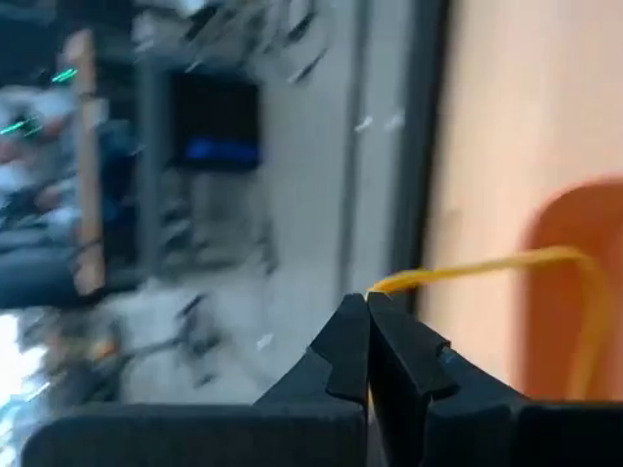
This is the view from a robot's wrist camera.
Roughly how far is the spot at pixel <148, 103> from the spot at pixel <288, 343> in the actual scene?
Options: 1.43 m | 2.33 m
1.43 m

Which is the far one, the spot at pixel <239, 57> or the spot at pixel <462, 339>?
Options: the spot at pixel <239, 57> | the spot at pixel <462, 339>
the spot at pixel <239, 57>

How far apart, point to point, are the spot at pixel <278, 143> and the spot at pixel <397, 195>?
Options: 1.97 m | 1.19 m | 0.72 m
1.97 m

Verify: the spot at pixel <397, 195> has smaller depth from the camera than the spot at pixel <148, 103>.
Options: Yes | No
Yes

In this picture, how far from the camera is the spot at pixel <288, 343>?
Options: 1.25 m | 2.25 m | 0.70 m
2.25 m

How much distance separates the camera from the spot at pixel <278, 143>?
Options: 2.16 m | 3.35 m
2.16 m

